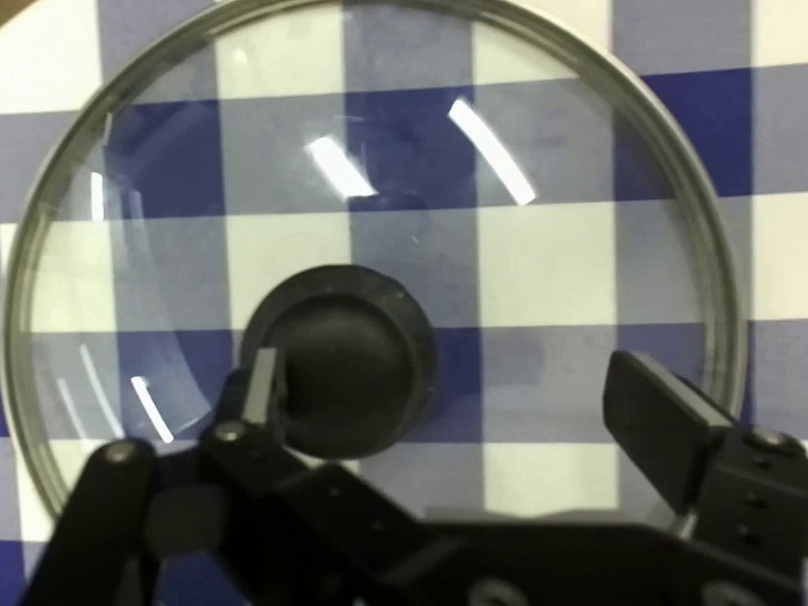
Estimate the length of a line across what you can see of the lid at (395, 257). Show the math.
Real span ≈ 25.5 cm
Edges: (12, 253), (730, 261)
Span in the image = sqrt((730 - 12)^2 + (261 - 253)^2) = 718 px
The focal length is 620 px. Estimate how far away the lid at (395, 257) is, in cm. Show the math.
Depth = focal length * real span / span in the image = 620 * 25.5 / 718 = 22.0 cm
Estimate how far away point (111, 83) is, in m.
0.225
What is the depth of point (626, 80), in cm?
19.9
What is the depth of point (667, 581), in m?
0.083
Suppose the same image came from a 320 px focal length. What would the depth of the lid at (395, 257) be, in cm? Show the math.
Depth = focal length * real span / span in the image = 320 * 25.5 / 718 = 11.4 cm
